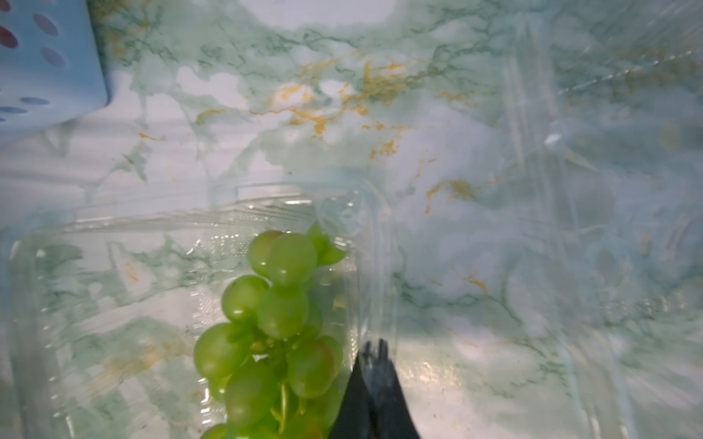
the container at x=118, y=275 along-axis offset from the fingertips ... 0.049 metres
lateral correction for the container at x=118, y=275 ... Left
